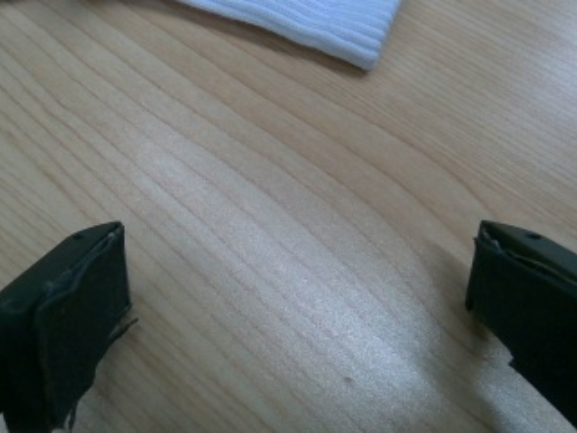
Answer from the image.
depth reading for the point at (383, 221) (centimetres):
11.3
camera-to-point at (33, 251) distance (centimetres):
10.5
nearer item, the point at (228, 60) vs the point at (516, 248):
point at (516, 248)
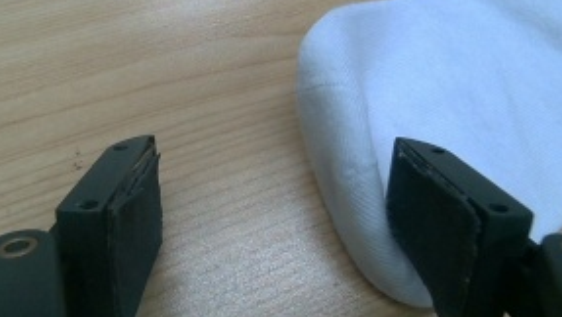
depth reading for the point at (161, 173) (centimetres):
11.2
camera-to-point at (304, 259) distance (centimetres):
10.4
